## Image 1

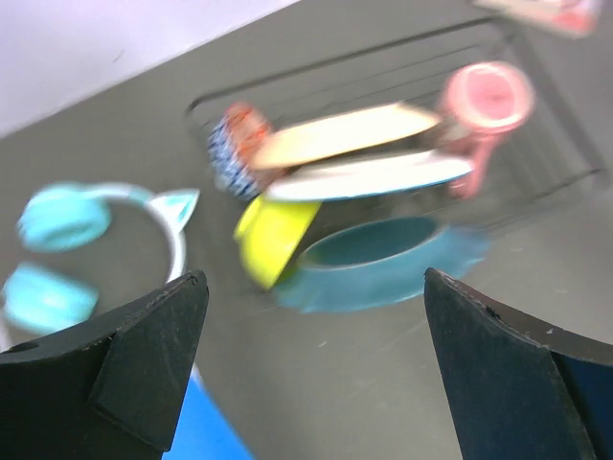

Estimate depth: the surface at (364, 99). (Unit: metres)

0.549

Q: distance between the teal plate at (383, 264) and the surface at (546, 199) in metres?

0.342

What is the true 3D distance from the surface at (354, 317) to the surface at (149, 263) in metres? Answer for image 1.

0.265

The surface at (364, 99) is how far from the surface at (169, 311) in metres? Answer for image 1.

0.501

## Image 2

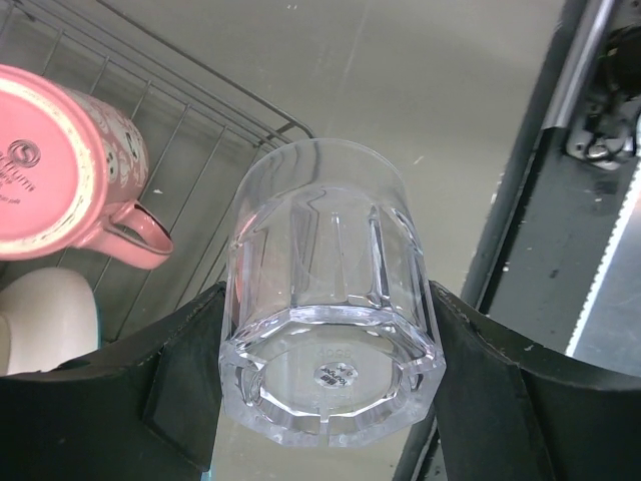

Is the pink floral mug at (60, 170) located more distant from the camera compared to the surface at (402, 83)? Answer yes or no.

No

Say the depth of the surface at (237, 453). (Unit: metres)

0.373

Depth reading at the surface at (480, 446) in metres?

0.087

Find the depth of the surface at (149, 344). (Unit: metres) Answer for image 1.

0.102

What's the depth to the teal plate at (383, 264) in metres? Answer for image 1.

0.295

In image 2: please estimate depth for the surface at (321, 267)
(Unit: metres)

0.116

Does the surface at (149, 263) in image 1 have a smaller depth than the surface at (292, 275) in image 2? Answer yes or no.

No

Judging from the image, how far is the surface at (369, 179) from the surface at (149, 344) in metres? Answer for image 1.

0.232

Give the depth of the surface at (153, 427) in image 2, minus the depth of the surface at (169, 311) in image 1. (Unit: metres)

-0.031

